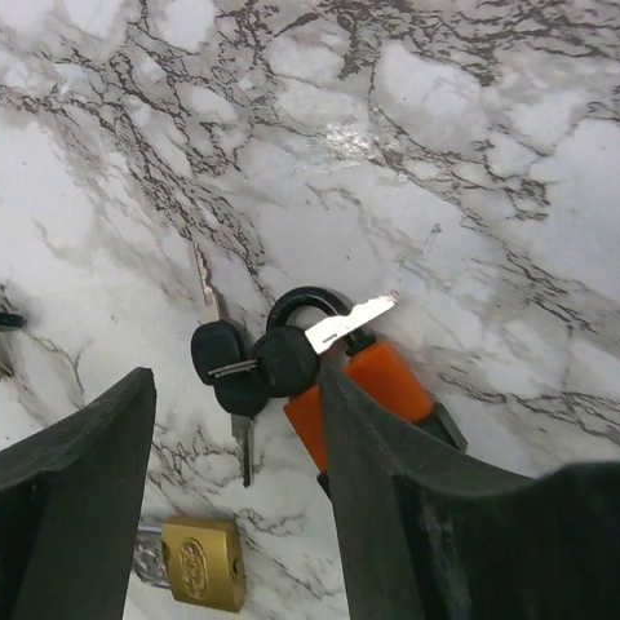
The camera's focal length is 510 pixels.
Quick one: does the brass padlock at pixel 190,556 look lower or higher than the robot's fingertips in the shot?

Lower

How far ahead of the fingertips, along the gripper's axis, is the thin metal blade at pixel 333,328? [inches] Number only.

0.9

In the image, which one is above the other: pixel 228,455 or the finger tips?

The finger tips

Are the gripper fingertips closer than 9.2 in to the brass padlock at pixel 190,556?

Yep

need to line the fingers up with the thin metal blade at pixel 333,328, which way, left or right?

right

